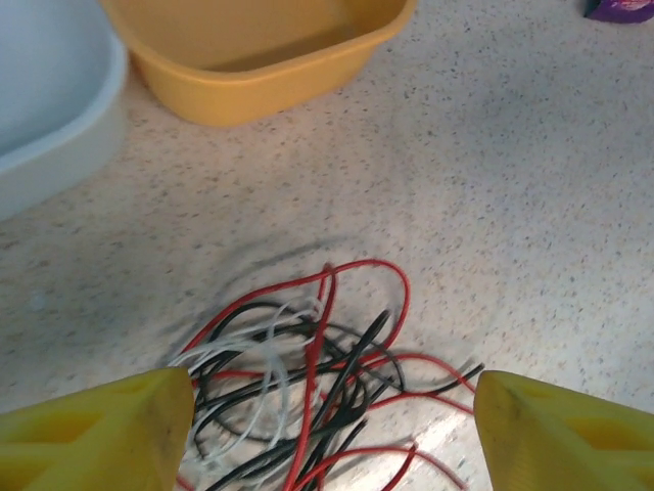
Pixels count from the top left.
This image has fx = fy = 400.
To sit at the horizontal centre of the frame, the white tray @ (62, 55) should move right.
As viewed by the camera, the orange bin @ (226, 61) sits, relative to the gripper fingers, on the left.
